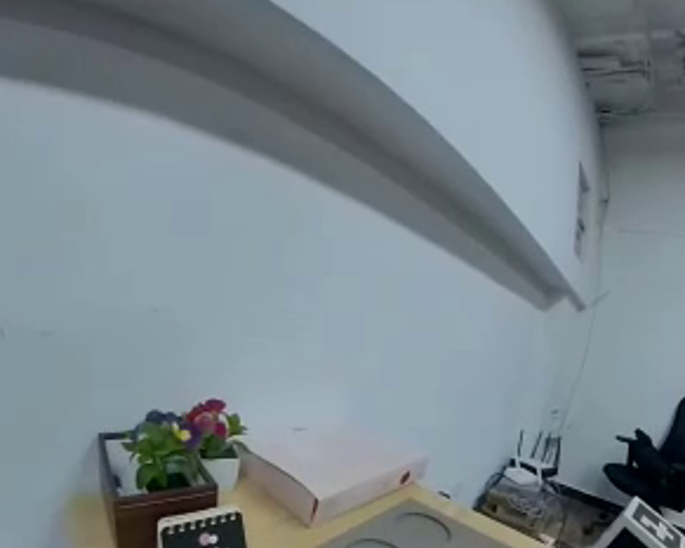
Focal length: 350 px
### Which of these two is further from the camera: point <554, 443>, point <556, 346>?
point <556, 346>

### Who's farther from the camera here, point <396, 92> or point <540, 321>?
point <540, 321>

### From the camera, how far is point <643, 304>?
about 2.20 m

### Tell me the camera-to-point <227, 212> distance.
about 0.62 m

